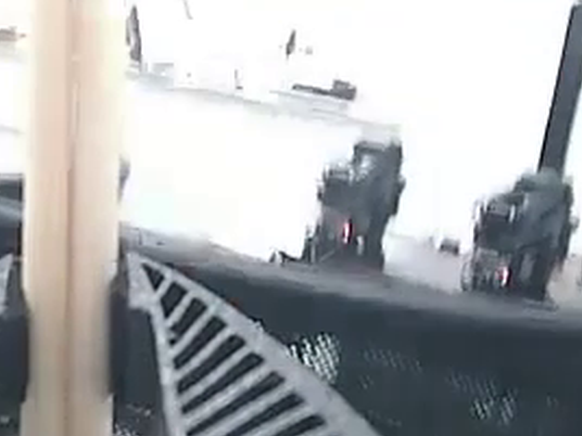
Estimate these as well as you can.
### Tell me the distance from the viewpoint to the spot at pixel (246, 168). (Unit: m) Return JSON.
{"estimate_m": 2.34}

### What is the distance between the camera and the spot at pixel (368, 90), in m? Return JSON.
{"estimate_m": 2.22}

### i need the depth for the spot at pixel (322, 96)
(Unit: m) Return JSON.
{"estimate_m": 2.25}

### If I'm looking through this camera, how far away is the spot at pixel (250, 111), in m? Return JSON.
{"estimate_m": 2.33}

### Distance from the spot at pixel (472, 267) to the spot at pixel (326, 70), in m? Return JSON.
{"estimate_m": 1.03}

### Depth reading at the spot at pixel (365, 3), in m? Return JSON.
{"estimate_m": 2.21}

